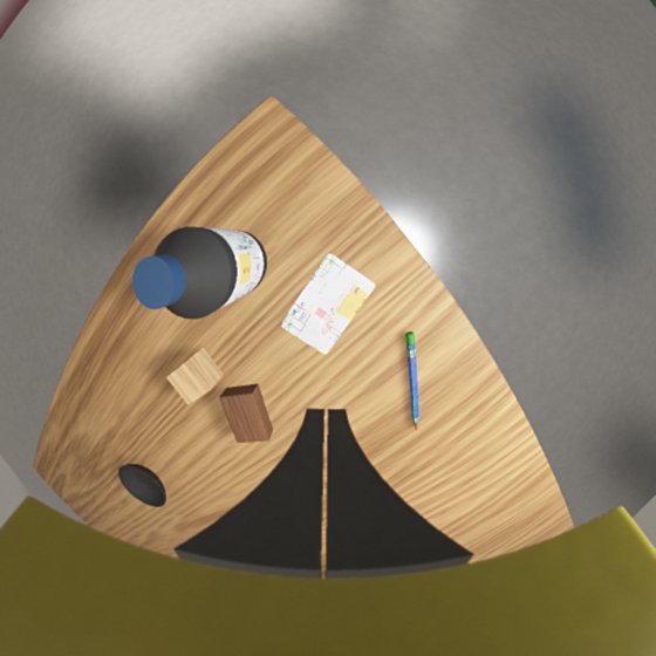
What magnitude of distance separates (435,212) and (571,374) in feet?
3.73

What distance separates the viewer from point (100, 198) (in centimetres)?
106.4

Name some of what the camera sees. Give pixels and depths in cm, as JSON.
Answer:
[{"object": "card", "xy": [327, 303], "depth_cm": 28.3}, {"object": "pencil", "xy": [412, 377], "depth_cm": 29.3}, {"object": "bowl", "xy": [143, 484], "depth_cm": 37.6}, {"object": "block", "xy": [246, 414], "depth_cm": 29.6}, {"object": "cube", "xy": [196, 376], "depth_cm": 27.2}, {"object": "bottle", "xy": [199, 271], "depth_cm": 16.4}]

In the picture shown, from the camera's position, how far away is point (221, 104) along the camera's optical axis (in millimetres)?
944

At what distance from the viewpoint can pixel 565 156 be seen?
90.8 cm

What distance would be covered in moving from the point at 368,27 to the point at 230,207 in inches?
52.53

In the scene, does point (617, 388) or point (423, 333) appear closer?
point (423, 333)

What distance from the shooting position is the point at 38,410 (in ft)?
4.93

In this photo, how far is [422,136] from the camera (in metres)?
0.96

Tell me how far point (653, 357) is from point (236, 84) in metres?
2.91

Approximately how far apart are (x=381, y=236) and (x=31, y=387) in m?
2.68

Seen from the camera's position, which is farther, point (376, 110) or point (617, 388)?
point (617, 388)

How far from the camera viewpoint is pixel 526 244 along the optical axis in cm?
104.9

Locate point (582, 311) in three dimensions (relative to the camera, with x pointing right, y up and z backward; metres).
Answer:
(1.284, 0.086, -1.109)

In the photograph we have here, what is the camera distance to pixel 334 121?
37.81 inches

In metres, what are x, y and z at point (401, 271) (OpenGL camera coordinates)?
(0.069, 0.054, -0.272)

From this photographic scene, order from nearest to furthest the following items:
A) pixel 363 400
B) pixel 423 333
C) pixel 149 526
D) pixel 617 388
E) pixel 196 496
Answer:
pixel 423 333, pixel 363 400, pixel 196 496, pixel 149 526, pixel 617 388

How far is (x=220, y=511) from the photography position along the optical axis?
0.38 m
